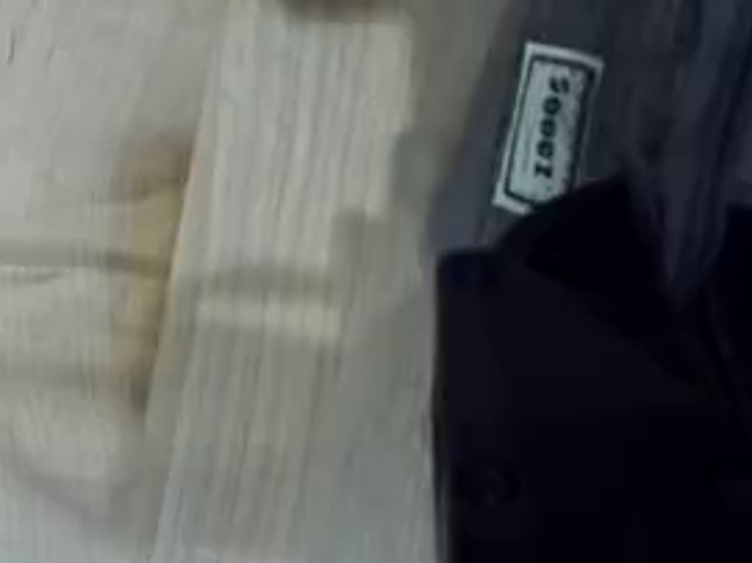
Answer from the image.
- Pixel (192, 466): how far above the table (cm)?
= 0.0
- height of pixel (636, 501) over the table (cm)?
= 17.4
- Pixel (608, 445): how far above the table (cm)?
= 16.8
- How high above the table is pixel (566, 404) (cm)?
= 16.2
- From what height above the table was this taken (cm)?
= 25.5
